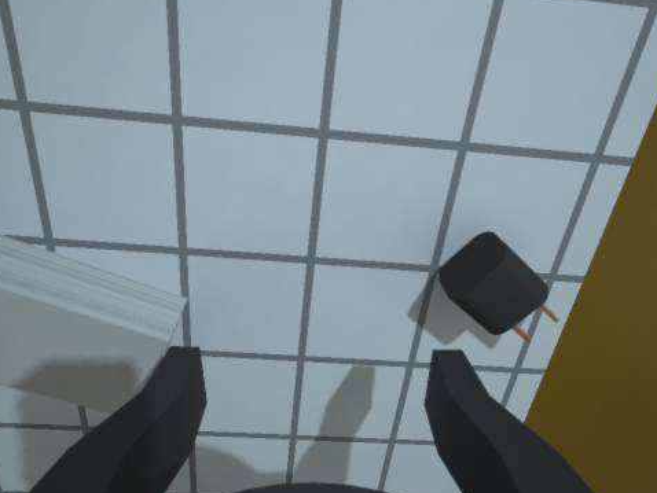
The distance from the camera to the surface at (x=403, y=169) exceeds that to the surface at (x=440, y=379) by 2.4 centimeters.
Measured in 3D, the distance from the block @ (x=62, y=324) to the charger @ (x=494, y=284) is 14.4 centimeters.
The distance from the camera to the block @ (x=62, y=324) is 14.3 centimeters.
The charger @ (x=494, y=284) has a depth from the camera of 14.8 centimeters.
